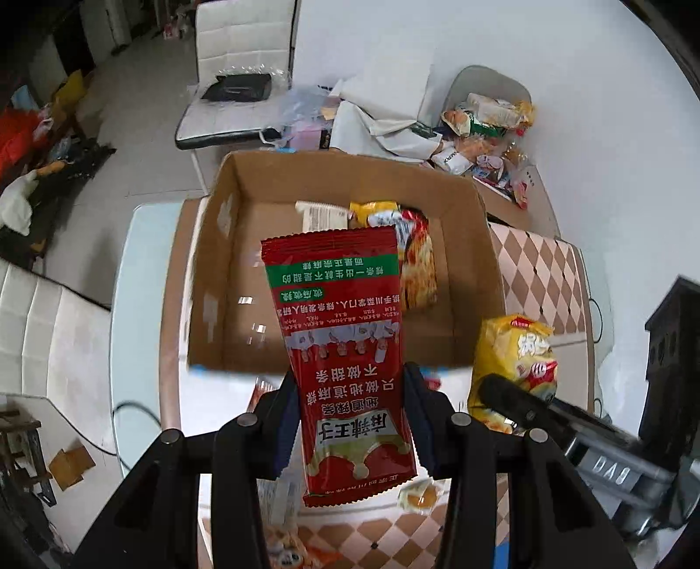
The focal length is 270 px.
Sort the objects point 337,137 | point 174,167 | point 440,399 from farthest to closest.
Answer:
point 174,167 → point 337,137 → point 440,399

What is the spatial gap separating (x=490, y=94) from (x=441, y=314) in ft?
2.94

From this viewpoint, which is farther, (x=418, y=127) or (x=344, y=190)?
(x=418, y=127)

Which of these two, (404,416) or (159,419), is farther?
(159,419)

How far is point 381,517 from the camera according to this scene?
28.5 cm

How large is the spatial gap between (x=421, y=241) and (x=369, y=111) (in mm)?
639

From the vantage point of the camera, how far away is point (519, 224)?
797 mm

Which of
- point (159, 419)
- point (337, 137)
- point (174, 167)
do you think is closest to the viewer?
point (159, 419)

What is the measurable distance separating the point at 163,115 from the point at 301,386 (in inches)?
74.38

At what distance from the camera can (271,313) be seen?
0.32 meters

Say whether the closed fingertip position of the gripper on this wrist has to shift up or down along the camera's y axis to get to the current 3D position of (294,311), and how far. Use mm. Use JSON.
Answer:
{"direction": "up", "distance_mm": 29}

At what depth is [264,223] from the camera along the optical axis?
1.125 ft

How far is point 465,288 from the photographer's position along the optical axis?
33.9 cm

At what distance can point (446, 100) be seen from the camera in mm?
748

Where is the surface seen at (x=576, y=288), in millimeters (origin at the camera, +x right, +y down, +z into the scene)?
(532, -19, 461)

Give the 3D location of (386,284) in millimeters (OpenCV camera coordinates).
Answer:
(14, -5, 102)

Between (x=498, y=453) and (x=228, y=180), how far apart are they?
335mm

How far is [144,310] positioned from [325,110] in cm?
71.7

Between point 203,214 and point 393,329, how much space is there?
22.8cm

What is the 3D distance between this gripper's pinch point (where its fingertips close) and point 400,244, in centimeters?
23.4

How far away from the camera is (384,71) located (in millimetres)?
652

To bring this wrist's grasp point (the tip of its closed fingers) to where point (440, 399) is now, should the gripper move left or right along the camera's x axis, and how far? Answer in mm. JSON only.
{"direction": "right", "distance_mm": 34}

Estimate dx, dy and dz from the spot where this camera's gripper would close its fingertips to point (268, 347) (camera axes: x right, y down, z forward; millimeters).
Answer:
(-95, 26, 179)

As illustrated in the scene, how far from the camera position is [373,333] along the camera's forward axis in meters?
0.10

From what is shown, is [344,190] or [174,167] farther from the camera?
[174,167]

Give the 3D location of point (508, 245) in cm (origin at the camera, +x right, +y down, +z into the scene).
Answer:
(29.7, -9.5, 43.3)

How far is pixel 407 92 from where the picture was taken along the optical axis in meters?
0.69
